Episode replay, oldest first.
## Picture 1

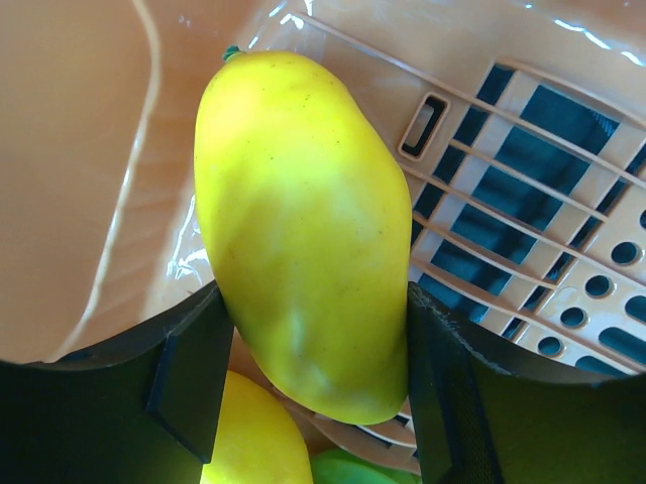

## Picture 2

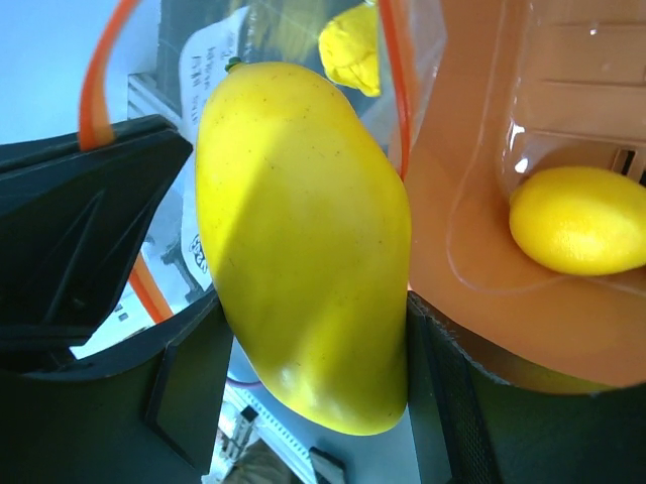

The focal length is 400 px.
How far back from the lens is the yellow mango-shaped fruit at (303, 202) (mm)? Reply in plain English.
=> 98 millimeters or so.
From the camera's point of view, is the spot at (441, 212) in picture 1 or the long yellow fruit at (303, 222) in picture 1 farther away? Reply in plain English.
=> That would be the spot at (441, 212) in picture 1.
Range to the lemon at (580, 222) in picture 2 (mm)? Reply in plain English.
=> 226 millimeters or so.
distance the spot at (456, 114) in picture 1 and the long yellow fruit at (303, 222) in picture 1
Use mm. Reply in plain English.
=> Just about 80 millimeters.
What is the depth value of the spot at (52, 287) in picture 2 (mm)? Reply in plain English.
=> I'd estimate 133 millimeters.
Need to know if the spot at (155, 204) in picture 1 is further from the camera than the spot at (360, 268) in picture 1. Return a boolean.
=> True
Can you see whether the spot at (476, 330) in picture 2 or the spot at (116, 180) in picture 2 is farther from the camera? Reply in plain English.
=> The more distant is the spot at (476, 330) in picture 2.
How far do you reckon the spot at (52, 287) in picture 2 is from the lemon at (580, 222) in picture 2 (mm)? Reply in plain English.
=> Looks like 260 millimeters.
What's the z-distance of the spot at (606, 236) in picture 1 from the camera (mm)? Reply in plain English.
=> Around 148 millimeters.
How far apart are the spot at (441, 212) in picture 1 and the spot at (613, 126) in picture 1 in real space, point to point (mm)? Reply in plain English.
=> 66 millimeters
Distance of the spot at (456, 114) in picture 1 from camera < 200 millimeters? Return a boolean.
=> True
